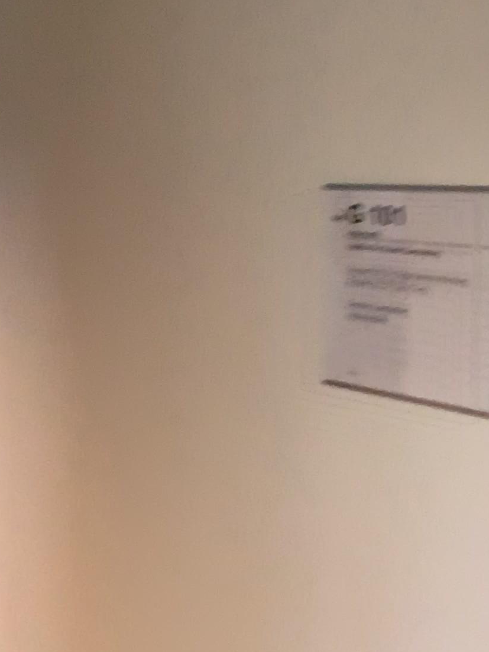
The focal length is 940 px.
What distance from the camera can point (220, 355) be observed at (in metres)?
1.14

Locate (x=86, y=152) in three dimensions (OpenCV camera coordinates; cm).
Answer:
(-22, -24, 131)

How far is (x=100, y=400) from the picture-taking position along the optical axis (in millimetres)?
1352

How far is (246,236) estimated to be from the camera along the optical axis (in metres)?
1.08

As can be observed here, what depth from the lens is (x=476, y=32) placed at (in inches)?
32.9

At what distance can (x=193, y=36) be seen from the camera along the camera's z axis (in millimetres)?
1107

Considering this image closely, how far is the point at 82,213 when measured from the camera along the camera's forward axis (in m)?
1.33

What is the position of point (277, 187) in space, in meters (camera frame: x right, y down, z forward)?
(0.04, -0.15, 1.03)

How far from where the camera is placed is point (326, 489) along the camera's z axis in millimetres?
1033

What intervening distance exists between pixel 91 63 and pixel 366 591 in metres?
0.77

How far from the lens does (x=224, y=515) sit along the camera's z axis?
1165 millimetres

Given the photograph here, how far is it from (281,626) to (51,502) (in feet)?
1.66

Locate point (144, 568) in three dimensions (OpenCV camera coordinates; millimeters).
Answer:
(-134, 328, 1312)

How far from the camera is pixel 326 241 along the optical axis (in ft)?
3.24
